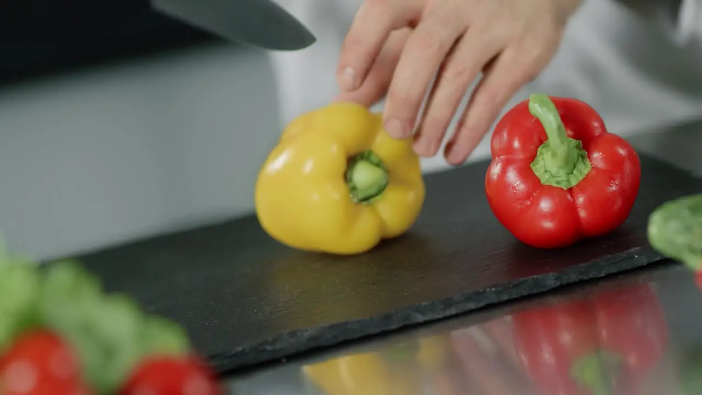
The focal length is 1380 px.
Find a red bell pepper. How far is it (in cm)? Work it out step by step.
Location: (559, 173)
Endpoints: (495, 128), (626, 219)
Apparent span = sqrt((626 - 495)^2 + (219 - 128)^2) = 160 px
Actual span: about 8.1 cm
Distance = focal length * actual span / apparent span = 1380 * 8.1 / 160 = 69.9 cm
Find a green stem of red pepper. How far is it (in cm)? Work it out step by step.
Location: (556, 148)
Endpoints: (538, 94), (570, 187)
Apparent span = sqrt((570 - 538)^2 + (187 - 94)^2) = 98 px
Actual span: about 5.0 cm
Distance = focal length * actual span / apparent span = 1380 * 5.0 / 98 = 70.4 cm
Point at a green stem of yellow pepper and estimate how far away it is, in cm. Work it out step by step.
Location: (366, 177)
Endpoints: (365, 203), (367, 150)
Apparent span = sqrt((367 - 365)^2 + (203 - 150)^2) = 53 px
Actual span: about 2.9 cm
Distance = focal length * actual span / apparent span = 1380 * 2.9 / 53 = 75.5 cm
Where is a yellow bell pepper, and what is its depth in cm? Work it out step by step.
Location: (339, 182)
Endpoints: (255, 197), (420, 169)
Apparent span = sqrt((420 - 255)^2 + (197 - 169)^2) = 167 px
Actual span: about 9.3 cm
Distance = focal length * actual span / apparent span = 1380 * 9.3 / 167 = 76.9 cm
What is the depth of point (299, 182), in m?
0.752
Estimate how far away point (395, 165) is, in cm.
78.4
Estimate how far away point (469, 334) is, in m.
0.627
